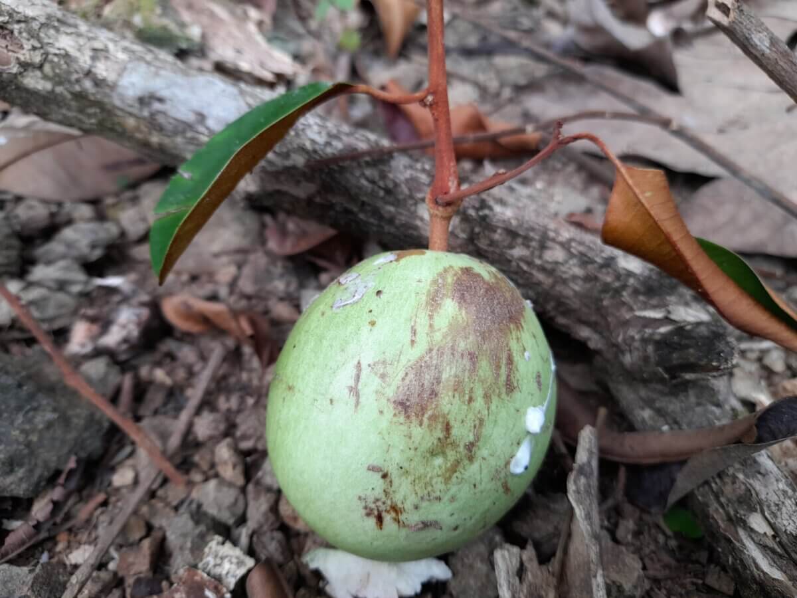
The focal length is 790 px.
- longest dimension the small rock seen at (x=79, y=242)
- 2.9 centimeters
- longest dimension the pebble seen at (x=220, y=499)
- 1.5 centimeters
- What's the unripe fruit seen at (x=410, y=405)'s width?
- 7.4 centimeters
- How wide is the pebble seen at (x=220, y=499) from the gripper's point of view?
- 1.0 centimeters
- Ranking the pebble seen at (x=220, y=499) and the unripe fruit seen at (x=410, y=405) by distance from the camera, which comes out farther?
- The pebble
